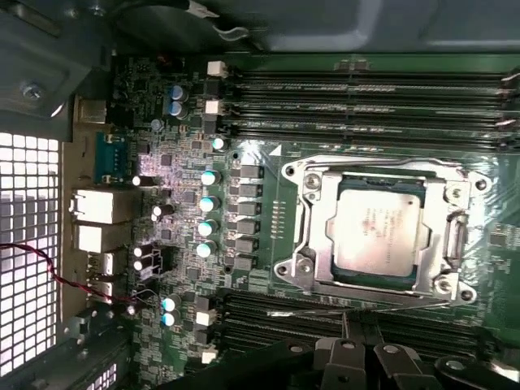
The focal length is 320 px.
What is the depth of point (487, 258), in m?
0.15
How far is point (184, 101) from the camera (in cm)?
18.7
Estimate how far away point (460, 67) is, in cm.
15.2
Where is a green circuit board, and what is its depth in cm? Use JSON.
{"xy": [491, 249], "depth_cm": 15.5}
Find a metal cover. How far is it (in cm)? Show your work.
Pixel: (376, 223)
Endpoints: (370, 273), (380, 191)
Apparent size = √((380 - 370)² + (273 - 191)²) = 83 px
True size ≈ 4.2 cm
Depth = focal length · true size / apparent size = 320 · 4.2 / 83 = 16.2 cm
